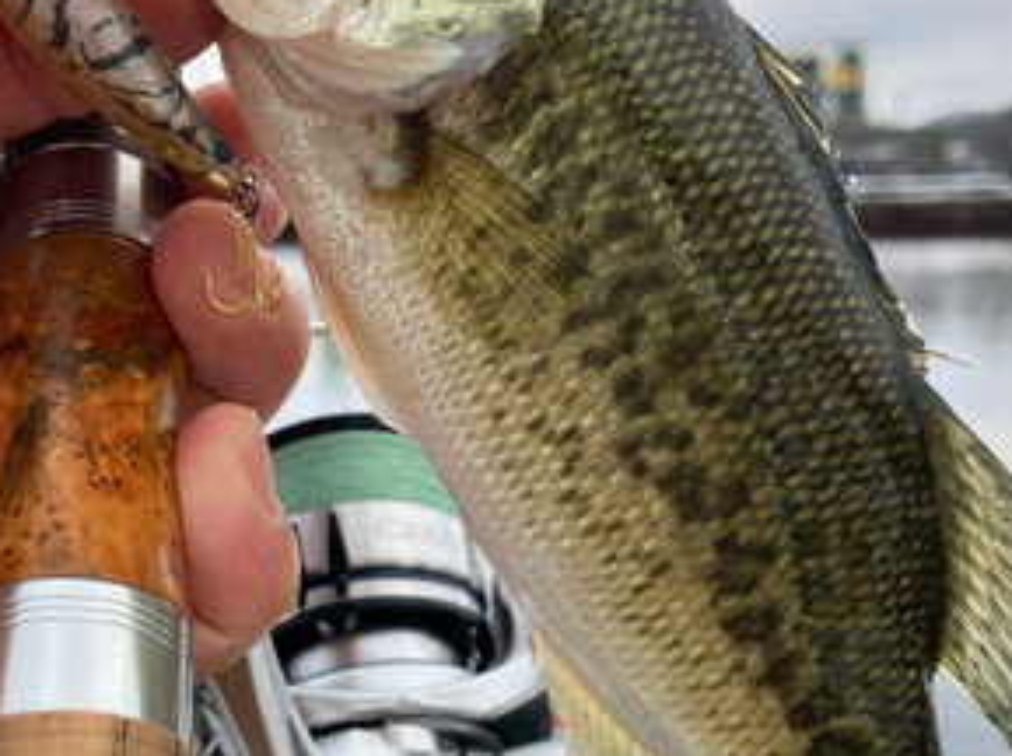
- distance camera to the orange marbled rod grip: 20.4 centimeters.
